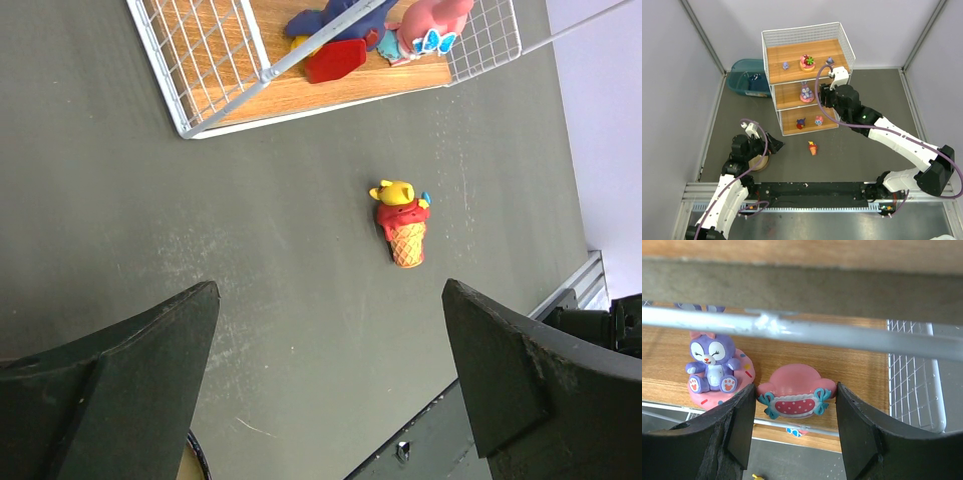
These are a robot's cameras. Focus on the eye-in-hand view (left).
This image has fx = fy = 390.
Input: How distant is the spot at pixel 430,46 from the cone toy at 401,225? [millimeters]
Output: 133 millimeters
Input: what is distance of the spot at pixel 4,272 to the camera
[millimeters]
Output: 155 millimeters
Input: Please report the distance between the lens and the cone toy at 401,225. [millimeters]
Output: 294 millimeters
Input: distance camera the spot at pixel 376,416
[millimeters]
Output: 295 millimeters
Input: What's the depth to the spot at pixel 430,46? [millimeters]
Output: 286 millimeters
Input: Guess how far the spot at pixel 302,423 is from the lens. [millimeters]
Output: 248 millimeters
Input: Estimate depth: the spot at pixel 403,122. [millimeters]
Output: 353 millimeters
